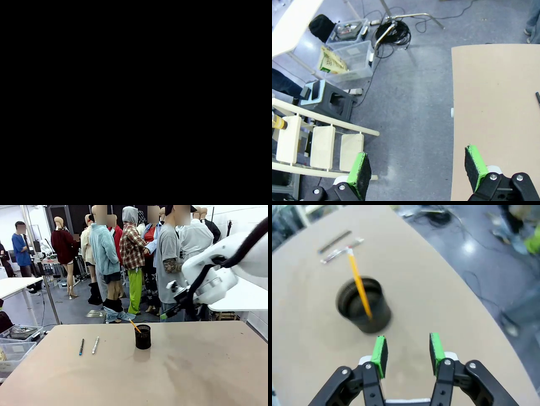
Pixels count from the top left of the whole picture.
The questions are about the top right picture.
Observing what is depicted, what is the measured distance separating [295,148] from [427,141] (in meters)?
0.946

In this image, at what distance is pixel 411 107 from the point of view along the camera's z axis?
149.9 cm

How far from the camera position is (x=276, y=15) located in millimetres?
3908

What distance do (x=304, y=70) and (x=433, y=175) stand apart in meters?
2.226

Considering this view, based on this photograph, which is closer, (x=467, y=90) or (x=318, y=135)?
(x=467, y=90)

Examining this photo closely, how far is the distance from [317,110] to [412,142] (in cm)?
81.2

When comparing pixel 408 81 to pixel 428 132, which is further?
pixel 408 81

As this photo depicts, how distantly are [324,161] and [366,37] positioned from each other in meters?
1.535

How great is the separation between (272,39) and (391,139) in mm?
1417

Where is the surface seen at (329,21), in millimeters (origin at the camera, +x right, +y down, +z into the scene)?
(-1029, -1064, 2077)

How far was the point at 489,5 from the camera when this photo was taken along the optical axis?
1672 millimetres

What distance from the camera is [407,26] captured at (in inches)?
73.67

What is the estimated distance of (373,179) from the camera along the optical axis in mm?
1352

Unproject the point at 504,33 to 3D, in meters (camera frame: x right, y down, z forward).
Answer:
(0.966, -0.677, 1.485)

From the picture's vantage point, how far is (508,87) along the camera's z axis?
438 millimetres

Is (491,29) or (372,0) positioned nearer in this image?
(491,29)

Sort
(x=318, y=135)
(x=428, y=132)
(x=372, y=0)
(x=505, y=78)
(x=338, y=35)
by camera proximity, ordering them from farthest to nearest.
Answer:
1. (x=372, y=0)
2. (x=338, y=35)
3. (x=428, y=132)
4. (x=318, y=135)
5. (x=505, y=78)

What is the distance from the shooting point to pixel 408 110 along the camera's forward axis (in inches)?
58.87

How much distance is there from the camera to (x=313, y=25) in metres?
1.977

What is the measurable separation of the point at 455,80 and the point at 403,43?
1.426 metres

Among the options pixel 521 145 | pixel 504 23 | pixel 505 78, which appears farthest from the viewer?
pixel 504 23

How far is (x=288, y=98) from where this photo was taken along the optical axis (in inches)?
82.81

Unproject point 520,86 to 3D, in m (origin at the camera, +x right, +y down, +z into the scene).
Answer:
(0.321, -0.040, 0.427)
